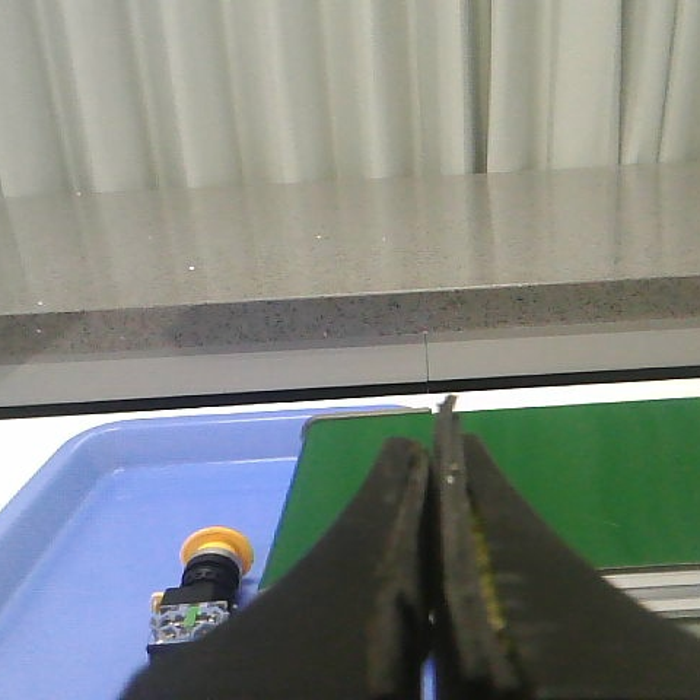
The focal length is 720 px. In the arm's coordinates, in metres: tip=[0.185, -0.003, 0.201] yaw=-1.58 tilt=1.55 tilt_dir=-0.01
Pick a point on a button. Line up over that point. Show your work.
Button: at (204, 584)
Going straight down, the gripper lands: below the picture
Offset right in the picture ≈ -0.114 m
Offset up in the picture ≈ 0.191 m
Picture right, in the arm's axes = (cos(yaw), sin(yaw)) = (cos(-1.58), sin(-1.58)) = (-0.009, -1.000)
Picture up, in the arm's axes = (-sin(yaw), cos(yaw)) = (1.000, -0.009)
Move = offset right * picture right + offset up * picture up = -0.114 * (-0.009, -1.000) + 0.191 * (1.000, -0.009) = (0.192, 0.112) m
Target = tip + move = (0.185, -0.003) + (0.192, 0.112) = (0.377, 0.109) m
Distance to move = sqrt(0.192^2 + 0.112^2) = 0.222 m
Lined up before the move (within 0.02 m)? 0.222 >= 0.02, so no
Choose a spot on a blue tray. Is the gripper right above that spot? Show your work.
Blue tray: at (66, 511)
Going straight down, the gripper lands: below the picture
Offset right in the picture ≈ -0.236 m
Offset up in the picture ≈ 0.297 m
Picture right, in the arm's axes = (cos(yaw), sin(yaw)) = (cos(-1.58), sin(-1.58)) = (-0.009, -1.000)
Picture up, in the arm's axes = (-sin(yaw), cos(yaw)) = (1.000, -0.009)
Move = offset right * picture right + offset up * picture up = -0.236 * (-0.009, -1.000) + 0.297 * (1.000, -0.009) = (0.299, 0.233) m
Target = tip + move = (0.185, -0.003) + (0.299, 0.233) = (0.484, 0.230) m
Distance to move = sqrt(0.299^2 + 0.233^2) = 0.379 m
Lined up (within 0.02 m)? 0.379 >= 0.02, so no
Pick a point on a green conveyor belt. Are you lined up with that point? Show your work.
Green conveyor belt: at (619, 474)
Going straight down, the gripper lands: below the picture
Offset right in the picture ≈ 0.097 m
Offset up in the picture ≈ 0.218 m
Picture right, in the arm's axes = (cos(yaw), sin(yaw)) = (cos(-1.58), sin(-1.58)) = (-0.009, -1.000)
Picture up, in the arm's axes = (-sin(yaw), cos(yaw)) = (1.000, -0.009)
Move = offset right * picture right + offset up * picture up = 0.097 * (-0.009, -1.000) + 0.218 * (1.000, -0.009) = (0.217, -0.099) m
Target = tip + move = (0.185, -0.003) + (0.217, -0.099) = (0.402, -0.102) m
Distance to move = sqrt(0.217^2 + (-0.099)^2) = 0.239 m
Lined up (within 0.02 m)? 0.239 >= 0.02, so no
